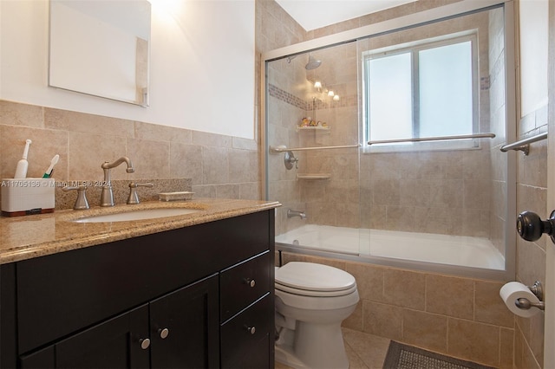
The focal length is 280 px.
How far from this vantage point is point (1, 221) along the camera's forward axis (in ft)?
2.59

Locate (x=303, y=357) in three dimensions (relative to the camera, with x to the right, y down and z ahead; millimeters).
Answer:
(142, 929, 1493)

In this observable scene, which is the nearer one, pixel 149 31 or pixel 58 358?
pixel 58 358

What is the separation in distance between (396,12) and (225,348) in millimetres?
2945

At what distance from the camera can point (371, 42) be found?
2.03 metres

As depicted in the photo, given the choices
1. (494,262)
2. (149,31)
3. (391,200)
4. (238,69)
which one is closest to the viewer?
(149,31)

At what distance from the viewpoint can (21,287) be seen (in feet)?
1.64

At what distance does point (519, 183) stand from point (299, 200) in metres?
1.61

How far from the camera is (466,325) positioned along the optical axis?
157cm

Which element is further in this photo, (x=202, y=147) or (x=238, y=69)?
(x=238, y=69)

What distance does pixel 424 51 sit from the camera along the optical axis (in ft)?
7.14

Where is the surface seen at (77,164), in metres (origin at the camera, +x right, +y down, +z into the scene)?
(-0.80, -0.08, 1.11)

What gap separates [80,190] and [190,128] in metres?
0.68

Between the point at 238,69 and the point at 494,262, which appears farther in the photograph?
the point at 238,69

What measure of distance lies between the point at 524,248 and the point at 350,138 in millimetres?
1402

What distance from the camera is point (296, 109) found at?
2.65m

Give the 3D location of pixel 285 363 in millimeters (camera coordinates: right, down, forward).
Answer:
(45, 980, 1522)

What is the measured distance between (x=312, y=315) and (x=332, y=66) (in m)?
1.99

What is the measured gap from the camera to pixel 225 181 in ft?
6.08

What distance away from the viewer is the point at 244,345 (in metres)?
1.05

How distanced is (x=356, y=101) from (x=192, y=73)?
4.60ft

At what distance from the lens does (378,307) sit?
71.1 inches

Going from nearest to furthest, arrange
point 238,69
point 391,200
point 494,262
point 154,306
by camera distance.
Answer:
point 154,306
point 494,262
point 238,69
point 391,200
